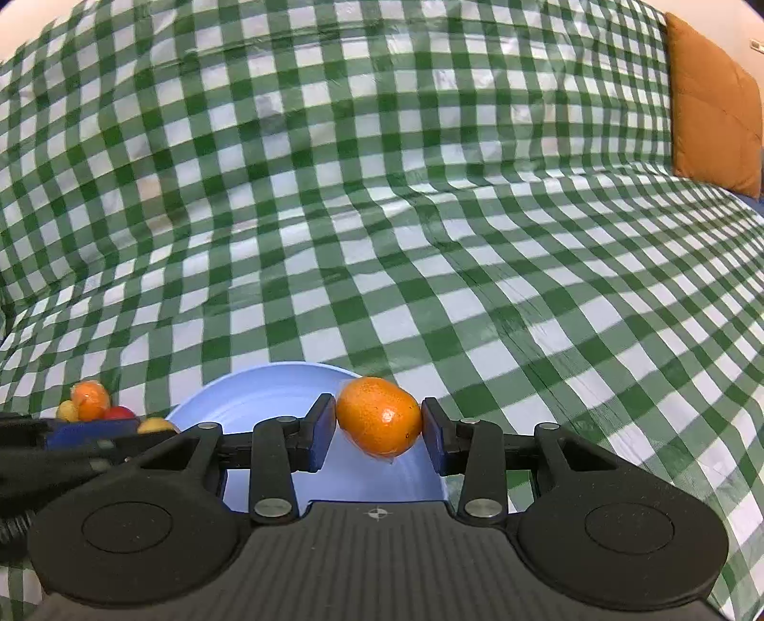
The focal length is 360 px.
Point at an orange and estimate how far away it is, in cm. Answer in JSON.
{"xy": [377, 414], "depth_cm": 12.8}
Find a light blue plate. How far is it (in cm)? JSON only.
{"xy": [245, 397], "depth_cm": 24.0}
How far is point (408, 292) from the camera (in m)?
0.316
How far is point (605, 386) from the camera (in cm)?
23.5
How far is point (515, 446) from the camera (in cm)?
8.8
